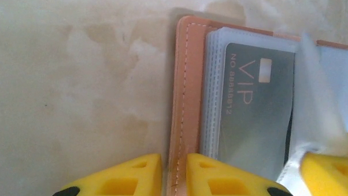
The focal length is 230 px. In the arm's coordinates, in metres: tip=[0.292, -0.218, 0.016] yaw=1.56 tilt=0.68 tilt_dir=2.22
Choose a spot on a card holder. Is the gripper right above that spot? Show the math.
Card holder: pixel (184, 85)
Going straight down, the gripper lands at: (173, 163)
Gap right in the image ≈ 0.006 m
Gap up in the image ≈ 0.033 m
Image right, in the arm's axes = (cos(yaw), sin(yaw)) = (cos(1.56), sin(1.56)) = (0.011, 1.000)
Image up, in the arm's axes = (-sin(yaw), cos(yaw)) = (-1.000, 0.011)
Move = gap right × image right + gap up × image up = 0.006 × (0.011, 1.000) + 0.033 × (-1.000, 0.011) = (-0.033, 0.006) m
Target = tip + move = (0.292, -0.218) + (-0.033, 0.006) = (0.259, -0.212) m
Length of the move = √((-0.033)² + 0.006²) = 0.034 m
Lined up (within 0.02 m)? 0.034 ≥ 0.02, so no
